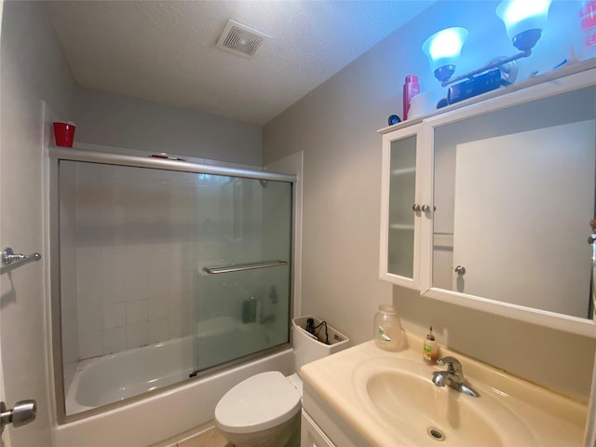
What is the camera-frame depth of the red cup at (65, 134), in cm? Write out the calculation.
Opposite edges: (63, 122), (63, 147)
True size parallel to the image plane ≈ 13.1 cm
Apparent size = 147 - 122 = 25 px
Focal length ≈ 230 px
Depth = focal length * true size / apparent size = 230 * 13.1 / 25 = 120.5 cm
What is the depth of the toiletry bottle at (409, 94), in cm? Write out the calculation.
Opposite edges: (408, 75), (407, 119)
True size parallel to the image plane ≈ 18.5 cm
Apparent size = sqrt((408 - 407)^2 + (119 - 75)^2) = 44 px
Depth = focal length * true size / apparent size = 230 * 18.5 / 44 = 96.7 cm
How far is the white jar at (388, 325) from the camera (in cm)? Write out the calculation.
Opposite edges: (388, 304), (388, 350)
True size parallel to the image plane ≈ 20.7 cm
Apparent size = 350 - 304 = 46 px
Depth = focal length * true size / apparent size = 230 * 20.7 / 46 = 103.5 cm
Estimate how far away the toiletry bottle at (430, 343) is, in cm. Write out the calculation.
Opposite edges: (431, 326), (429, 364)
True size parallel to the image plane ≈ 15.2 cm
Apparent size = sqrt((431 - 429)^2 + (364 - 326)^2) = 38 px
Depth = focal length * true size / apparent size = 230 * 15.2 / 38 = 92.0 cm
